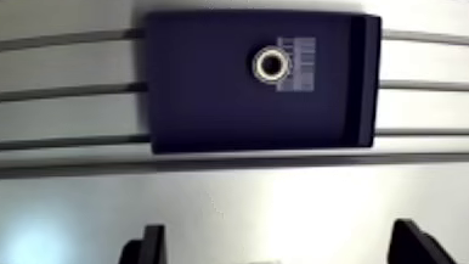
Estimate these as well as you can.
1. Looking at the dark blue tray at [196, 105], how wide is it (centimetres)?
13.1 centimetres
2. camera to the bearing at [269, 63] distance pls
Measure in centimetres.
41.1 centimetres
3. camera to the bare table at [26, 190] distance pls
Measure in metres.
0.447 metres
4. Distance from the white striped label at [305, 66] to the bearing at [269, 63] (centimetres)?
3.5 centimetres
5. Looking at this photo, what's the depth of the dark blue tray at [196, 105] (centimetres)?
42.8 centimetres
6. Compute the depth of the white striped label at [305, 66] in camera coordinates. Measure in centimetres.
41.6 centimetres
